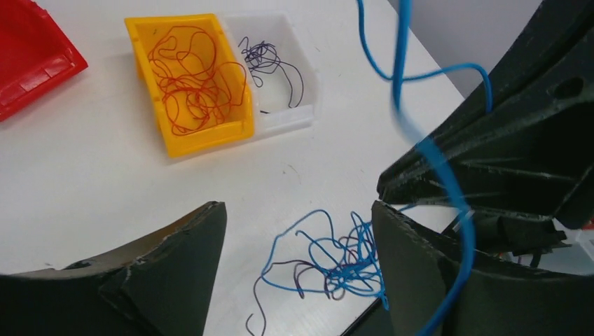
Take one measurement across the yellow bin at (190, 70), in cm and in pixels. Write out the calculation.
Physical size: about 12.0 cm
Edges: (148, 88), (240, 64)
Size in pixels = sqrt((240 - 148)^2 + (88 - 64)^2) = 95 px
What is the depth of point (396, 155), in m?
0.560
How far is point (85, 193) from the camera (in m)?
0.365
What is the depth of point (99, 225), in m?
0.358
